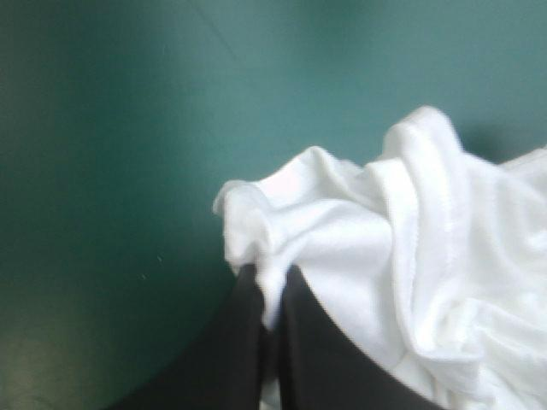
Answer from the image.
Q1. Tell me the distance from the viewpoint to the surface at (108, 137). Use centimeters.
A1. 27.0

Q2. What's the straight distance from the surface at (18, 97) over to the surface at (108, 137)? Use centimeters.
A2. 6.1

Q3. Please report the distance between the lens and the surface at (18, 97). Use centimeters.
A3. 26.9

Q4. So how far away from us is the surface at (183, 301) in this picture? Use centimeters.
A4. 25.6

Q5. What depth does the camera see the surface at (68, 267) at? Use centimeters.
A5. 25.5

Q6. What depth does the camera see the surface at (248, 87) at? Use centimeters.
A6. 28.4

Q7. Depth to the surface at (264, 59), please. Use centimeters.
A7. 28.8

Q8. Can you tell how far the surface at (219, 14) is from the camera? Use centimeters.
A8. 29.0

